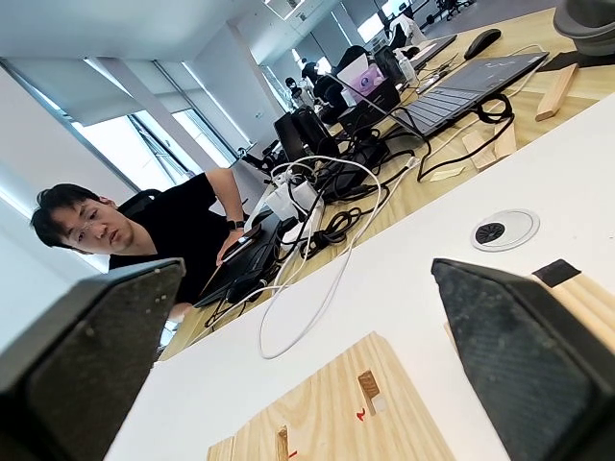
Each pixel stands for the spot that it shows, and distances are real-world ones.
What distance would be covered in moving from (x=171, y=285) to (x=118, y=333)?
22 millimetres

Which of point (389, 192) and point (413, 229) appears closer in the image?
point (413, 229)

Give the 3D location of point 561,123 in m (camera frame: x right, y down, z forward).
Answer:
(0.312, -0.152, 0.355)

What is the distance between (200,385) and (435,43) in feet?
5.590

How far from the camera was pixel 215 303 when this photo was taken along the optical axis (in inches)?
28.01

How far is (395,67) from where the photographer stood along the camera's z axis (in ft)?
3.869

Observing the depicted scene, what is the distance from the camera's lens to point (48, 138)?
150.6 cm

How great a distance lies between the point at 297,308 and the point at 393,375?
223 mm

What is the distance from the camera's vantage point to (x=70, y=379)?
2.11 inches

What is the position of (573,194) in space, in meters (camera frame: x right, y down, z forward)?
(0.235, -0.047, 0.257)

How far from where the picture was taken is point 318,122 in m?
1.067

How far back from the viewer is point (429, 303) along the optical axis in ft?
0.893

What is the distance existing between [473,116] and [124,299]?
0.640 m

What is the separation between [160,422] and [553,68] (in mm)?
840

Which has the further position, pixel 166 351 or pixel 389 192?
pixel 166 351

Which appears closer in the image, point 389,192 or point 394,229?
point 394,229

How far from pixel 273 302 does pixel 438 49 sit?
4.528ft

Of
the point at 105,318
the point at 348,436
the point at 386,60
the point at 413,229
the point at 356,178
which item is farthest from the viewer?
the point at 386,60

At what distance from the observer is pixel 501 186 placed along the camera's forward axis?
33.0cm

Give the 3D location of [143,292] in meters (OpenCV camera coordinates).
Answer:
(-0.041, 0.011, 0.074)

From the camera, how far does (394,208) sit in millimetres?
479

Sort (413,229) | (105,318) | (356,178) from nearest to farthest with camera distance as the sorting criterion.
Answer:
1. (105,318)
2. (413,229)
3. (356,178)

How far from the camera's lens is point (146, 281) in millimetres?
74
